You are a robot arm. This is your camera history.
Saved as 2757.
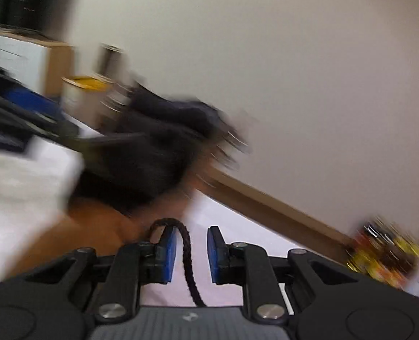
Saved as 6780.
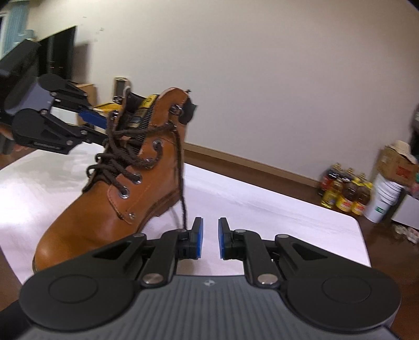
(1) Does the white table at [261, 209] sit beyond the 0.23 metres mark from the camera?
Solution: Yep.
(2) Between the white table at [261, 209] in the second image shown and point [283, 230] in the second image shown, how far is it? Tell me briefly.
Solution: About 0.06 metres, straight-line.
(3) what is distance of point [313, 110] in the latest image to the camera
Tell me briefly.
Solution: Depth: 1.53 metres.
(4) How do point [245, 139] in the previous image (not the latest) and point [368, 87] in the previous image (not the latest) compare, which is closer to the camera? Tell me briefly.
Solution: Point [368, 87] in the previous image (not the latest), by the look of it.
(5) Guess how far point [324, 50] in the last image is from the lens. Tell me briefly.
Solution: About 1.23 metres.
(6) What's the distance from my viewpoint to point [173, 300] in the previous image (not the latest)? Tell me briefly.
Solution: 0.25 metres or so.
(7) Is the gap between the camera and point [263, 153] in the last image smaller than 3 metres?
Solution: Yep.
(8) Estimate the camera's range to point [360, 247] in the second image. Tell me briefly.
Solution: I'd estimate 0.29 metres.
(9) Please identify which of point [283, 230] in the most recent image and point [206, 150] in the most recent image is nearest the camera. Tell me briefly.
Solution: That would be point [283, 230] in the most recent image.
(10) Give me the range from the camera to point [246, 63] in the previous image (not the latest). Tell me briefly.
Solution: The depth is 1.63 metres.
